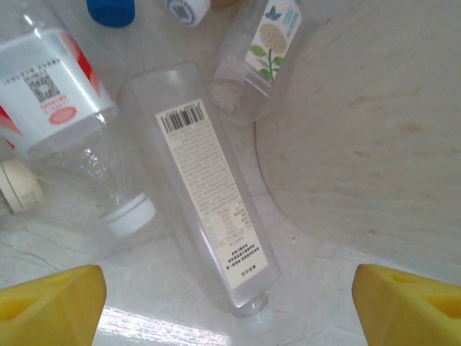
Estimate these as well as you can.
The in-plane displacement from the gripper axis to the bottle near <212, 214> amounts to 10 mm left and 34 mm down.
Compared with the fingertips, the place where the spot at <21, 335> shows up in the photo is lower.
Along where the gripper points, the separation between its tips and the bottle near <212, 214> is 89 mm.
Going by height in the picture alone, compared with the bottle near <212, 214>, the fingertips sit lower.
